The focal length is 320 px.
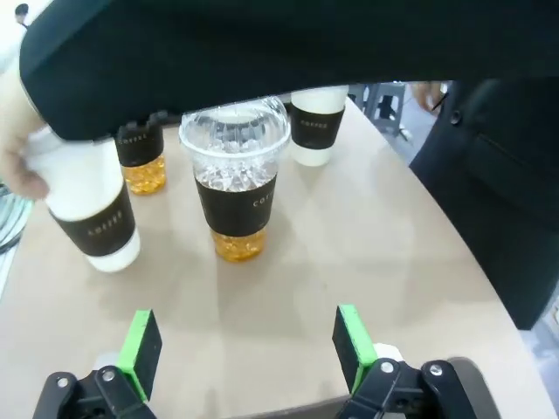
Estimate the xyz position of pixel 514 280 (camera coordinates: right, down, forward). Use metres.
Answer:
(0.325, 0.087, 0.347)

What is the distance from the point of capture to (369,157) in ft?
1.615

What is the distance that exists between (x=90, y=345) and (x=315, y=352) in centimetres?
21.8

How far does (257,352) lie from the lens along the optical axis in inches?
10.50

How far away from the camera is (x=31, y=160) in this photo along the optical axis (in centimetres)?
16.4

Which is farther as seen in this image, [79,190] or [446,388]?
[79,190]

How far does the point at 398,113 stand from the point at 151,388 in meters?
2.491

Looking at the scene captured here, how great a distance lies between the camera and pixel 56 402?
60 millimetres

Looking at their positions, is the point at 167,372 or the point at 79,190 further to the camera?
the point at 167,372

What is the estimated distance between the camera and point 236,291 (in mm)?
311

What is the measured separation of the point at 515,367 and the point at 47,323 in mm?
503

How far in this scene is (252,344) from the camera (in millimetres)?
272

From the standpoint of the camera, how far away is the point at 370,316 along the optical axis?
0.972ft

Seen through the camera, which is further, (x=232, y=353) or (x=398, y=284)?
(x=398, y=284)

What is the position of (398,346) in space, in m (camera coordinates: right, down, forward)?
(0.113, 0.124, 0.271)

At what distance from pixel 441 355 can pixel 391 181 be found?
0.879ft

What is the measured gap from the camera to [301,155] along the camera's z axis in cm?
45.7

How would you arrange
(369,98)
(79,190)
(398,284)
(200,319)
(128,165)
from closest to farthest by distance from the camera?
(79,190), (200,319), (398,284), (128,165), (369,98)

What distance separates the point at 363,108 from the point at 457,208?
1.970 metres

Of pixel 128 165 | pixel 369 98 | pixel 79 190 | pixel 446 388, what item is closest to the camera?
pixel 446 388

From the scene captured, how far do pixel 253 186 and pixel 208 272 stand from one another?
0.120 m

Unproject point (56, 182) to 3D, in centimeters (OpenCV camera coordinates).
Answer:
(-16.2, -2.5, 18.8)

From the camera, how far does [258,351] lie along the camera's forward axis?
0.878ft
